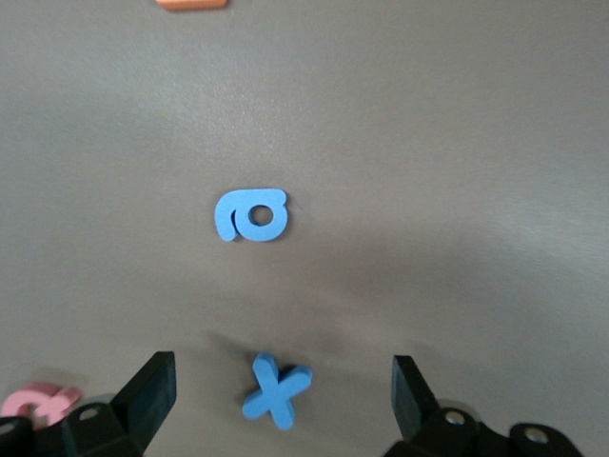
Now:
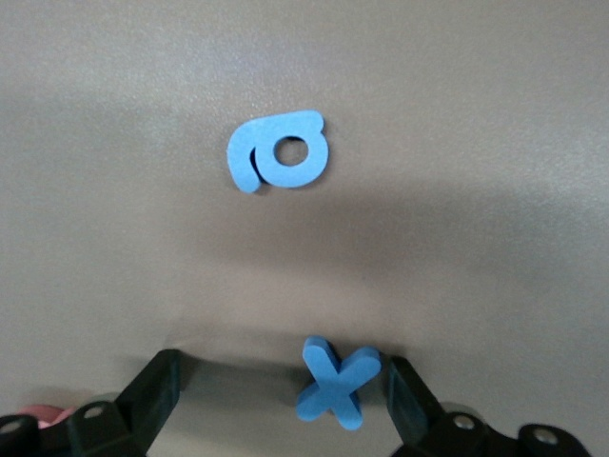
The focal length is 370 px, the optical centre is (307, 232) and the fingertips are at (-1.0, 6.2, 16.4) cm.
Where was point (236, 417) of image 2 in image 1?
[196, 409]
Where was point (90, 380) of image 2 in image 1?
[86, 366]
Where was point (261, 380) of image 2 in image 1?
[219, 381]
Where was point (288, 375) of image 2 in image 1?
[240, 379]
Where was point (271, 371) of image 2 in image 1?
[228, 375]
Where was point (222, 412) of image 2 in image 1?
[185, 403]
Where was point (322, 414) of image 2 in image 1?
[262, 414]
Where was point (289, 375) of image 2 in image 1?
[241, 379]
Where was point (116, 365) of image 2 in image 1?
[109, 356]
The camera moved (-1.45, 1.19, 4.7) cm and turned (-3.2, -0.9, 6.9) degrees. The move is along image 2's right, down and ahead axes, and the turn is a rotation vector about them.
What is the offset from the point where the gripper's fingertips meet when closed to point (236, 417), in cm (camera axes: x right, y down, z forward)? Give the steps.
Same point in image 1: (196, 409)
Lens distortion: small
Without the rotation = (196, 409) rotated by (3.2, 0.9, -6.9) degrees = (225, 395)
Shift in y = 395 − 417 = -22 px
Pixels from centre = 395 − 232 = 163 px
Depth = (focal length × move down − pixels from centre × move ahead) ÷ shift = (370 × 1.19 − 163 × 4.7) ÷ (-22) = (440.3 − 766.1) ÷ (-22) = -325.8 ÷ (-22) = 14.8 cm
Right of the camera = (x − centre x) × depth ÷ focal length = (236 − 307) × 14.8 ÷ 370 = -2.8 cm
Down from the camera = (y − centre y) × depth ÷ focal length = (417 − 232) × 14.8 ÷ 370 = 7.4 cm
From the fingertips = (right, down, depth) − fingertips = (-2.8, 7.4, 14.8) − (-1.0, 6.2, 16.4) = (-1.8, 1.2, -1.6) cm
Would closing now pinch that exact spot? maybe
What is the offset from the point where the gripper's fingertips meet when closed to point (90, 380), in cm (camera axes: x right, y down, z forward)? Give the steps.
Same point in image 1: (86, 366)
Lens distortion: small
Without the rotation = (86, 366) rotated by (3.2, 0.9, -6.9) degrees = (114, 366)
Shift in x = 114 − 90 = 24 px
Pixels from centre = 114 − 307 = -193 px
Depth = (focal length × move right − pixels from centre × move ahead) ÷ shift = (370 × (-1.45) − (-193) × 4.7) ÷ 24 = (-536.5 − (-907.1)) ÷ 24 = 370.6 ÷ 24 = 15.4 cm
Right of the camera = (x − centre x) × depth ÷ focal length = (90 − 307) × 15.4 ÷ 370 = -9.0 cm
Down from the camera = (y − centre y) × depth ÷ focal length = (380 − 232) × 15.4 ÷ 370 = 6.2 cm
From the fingertips = (right, down, depth) − fingertips = (-9.0, 6.2, 15.4) − (-1.0, 6.2, 16.4) = (-8.0, 0.0, -1.0) cm
Would closing now pinch that exact spot? no
